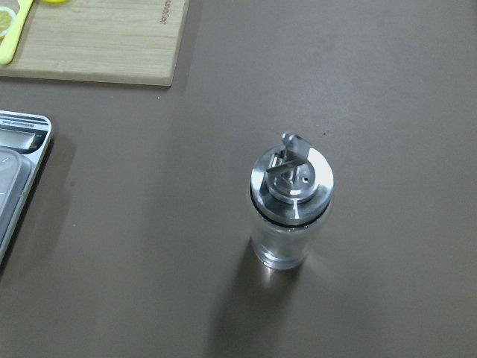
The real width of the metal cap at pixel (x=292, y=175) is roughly 2.1 inches.
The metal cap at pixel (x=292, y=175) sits 8.1 inches from the camera.
